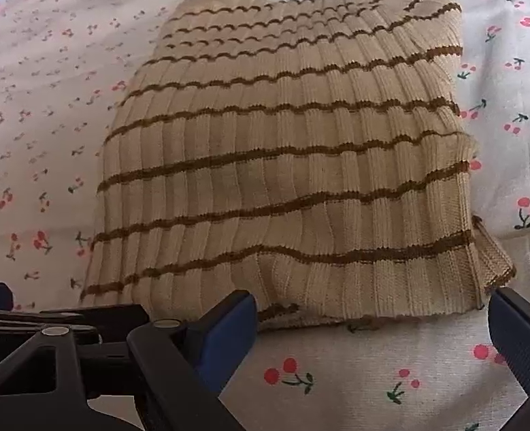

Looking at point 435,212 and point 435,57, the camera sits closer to point 435,212.
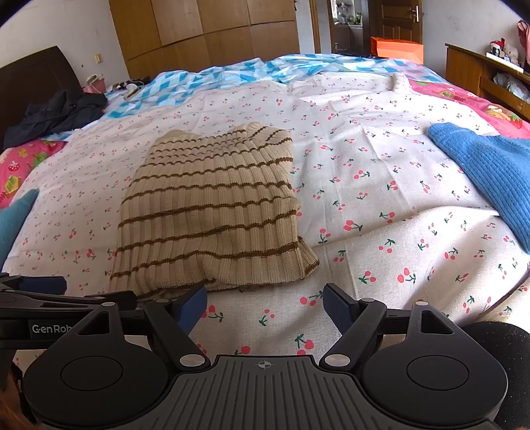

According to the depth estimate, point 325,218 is 24 cm from the camera.
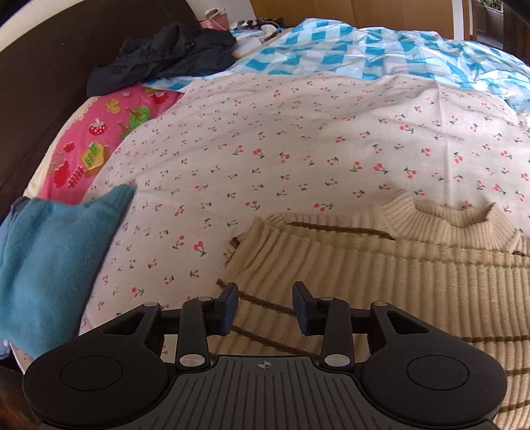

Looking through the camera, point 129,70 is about 49 cm away.
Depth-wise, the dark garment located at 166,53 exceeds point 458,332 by 39 cm.
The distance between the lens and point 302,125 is 33 cm.
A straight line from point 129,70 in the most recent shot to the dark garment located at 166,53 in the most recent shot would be 12 cm long.
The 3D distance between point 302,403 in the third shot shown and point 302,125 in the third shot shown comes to 35 cm.
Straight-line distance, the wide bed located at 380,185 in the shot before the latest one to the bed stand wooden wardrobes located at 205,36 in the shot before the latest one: 233 cm.
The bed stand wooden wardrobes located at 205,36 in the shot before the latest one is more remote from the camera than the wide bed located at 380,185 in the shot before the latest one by 145 cm.
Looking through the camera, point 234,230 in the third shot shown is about 26 cm away.
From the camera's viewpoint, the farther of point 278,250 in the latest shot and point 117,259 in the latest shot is point 117,259 in the latest shot.
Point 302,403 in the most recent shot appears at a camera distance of 4 cm.
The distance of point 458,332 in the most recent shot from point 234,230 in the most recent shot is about 23 cm.
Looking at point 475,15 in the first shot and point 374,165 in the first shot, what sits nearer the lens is point 374,165 in the first shot.
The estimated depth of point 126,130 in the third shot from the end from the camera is 26 cm.
